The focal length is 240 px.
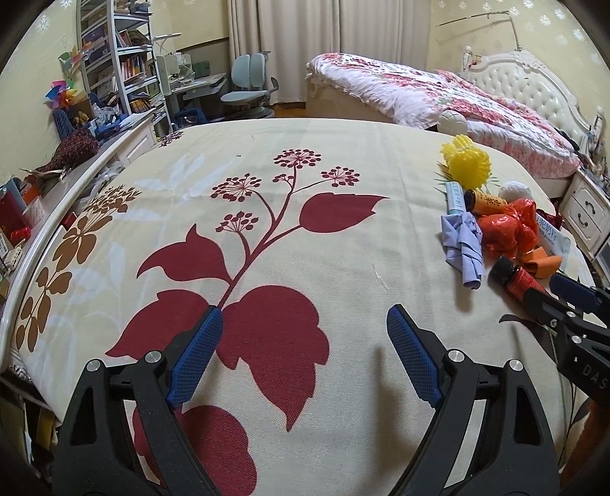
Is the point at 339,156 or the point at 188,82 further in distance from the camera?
the point at 188,82

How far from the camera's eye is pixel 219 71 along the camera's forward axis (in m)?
2.026

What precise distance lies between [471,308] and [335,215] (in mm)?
132

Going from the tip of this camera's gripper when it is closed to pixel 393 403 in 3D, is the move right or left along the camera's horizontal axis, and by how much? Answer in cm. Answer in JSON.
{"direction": "right", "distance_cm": 4.7}

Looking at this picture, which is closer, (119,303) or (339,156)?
(119,303)

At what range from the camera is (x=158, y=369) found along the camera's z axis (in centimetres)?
6.2

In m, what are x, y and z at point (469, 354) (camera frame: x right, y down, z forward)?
(0.103, 0.068, 0.110)

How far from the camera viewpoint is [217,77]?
168.9cm

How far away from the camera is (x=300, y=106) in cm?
251.9

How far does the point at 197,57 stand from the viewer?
182.8 cm

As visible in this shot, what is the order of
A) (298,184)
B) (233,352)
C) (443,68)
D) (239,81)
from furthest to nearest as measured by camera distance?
(443,68)
(239,81)
(298,184)
(233,352)

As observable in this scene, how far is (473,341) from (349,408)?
0.091m

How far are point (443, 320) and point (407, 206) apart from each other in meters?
0.115

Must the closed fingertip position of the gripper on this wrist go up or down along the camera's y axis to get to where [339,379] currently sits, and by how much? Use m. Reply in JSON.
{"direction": "down", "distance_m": 0.036}

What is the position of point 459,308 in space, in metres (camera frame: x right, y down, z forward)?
(0.105, 0.042, 0.133)

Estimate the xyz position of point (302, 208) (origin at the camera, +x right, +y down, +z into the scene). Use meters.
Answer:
(-0.003, -0.034, 0.206)

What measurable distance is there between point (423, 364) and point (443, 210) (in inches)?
6.97

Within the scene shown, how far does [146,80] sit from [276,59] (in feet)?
5.140

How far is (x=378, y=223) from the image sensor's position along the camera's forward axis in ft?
0.623

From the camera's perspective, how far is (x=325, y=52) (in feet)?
6.678

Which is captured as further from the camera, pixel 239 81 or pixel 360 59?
pixel 239 81

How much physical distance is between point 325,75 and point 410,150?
1364mm

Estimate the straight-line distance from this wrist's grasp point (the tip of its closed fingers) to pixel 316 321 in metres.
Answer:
0.013

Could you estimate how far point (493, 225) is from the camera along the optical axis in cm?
15.0

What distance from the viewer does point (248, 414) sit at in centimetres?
9.8

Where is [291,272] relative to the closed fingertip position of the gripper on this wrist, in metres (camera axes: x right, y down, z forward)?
(-0.010, -0.017, 0.030)

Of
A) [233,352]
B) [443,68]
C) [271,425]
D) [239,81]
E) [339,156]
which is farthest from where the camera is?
[443,68]
